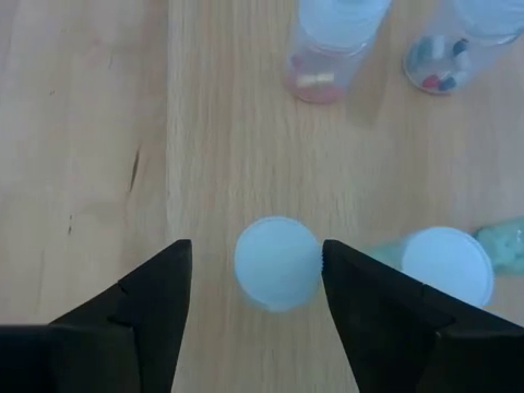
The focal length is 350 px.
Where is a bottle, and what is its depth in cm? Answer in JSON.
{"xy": [335, 26], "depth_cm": 13.3}
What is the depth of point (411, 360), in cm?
6.4
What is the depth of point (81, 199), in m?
0.224
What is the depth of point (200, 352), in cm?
15.9
